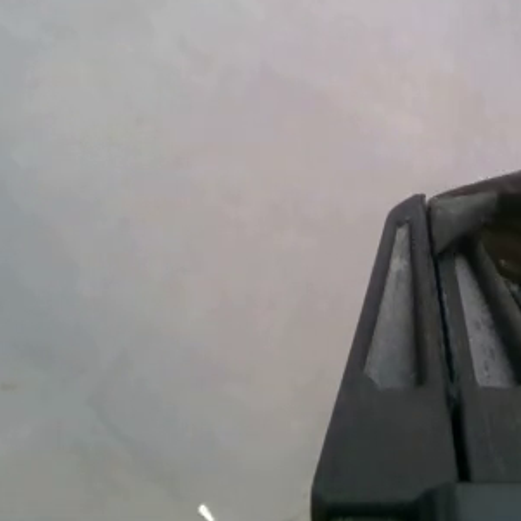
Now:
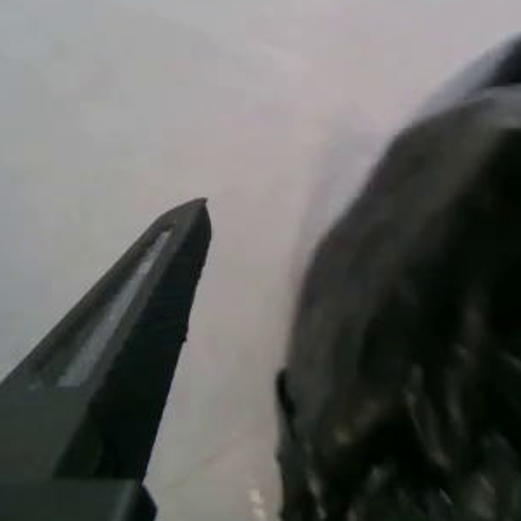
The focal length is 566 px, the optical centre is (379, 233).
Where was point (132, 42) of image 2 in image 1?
[240, 88]
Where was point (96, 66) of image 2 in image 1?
[204, 110]
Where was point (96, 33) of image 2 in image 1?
[207, 78]
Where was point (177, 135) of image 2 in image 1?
[273, 182]
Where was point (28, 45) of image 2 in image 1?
[144, 87]
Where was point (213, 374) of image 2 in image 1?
[284, 427]
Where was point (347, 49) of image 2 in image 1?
[451, 105]
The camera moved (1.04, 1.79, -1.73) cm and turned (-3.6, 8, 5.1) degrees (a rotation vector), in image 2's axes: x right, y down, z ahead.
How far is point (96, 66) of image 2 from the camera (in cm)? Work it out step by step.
Match in image 1: (204, 110)
Lens distortion: small
Without the rotation = (204, 110) rotated by (3.6, -8, -5.1) degrees = (96, 85)
Parallax in y = 85 - 66 = 19 px
Pixels from centre = 85 - 233 = -148 px
Depth = (focal length × move down - pixels from centre × move ahead) / parallax = (566 × 1.79 - (-148) × (-1.73)) / 19 = (1013.14 - 256.04) / 19 = 757.1 / 19 = 39.8 cm
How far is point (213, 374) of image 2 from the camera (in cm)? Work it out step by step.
Match in image 1: (284, 427)
Lens distortion: small
Without the rotation = (284, 427) rotated by (3.6, -8, -5.1) degrees = (220, 405)
Parallax in y = 405 - 374 = 31 px
Pixels from centre = 405 - 233 = 172 px
Depth = (focal length × move down - pixels from centre × move ahead) / parallax = (566 × 1.79 - 172 × (-1.73)) / 31 = (1013.14 - (-297.56)) / 31 = 1310.7 / 31 = 42.3 cm
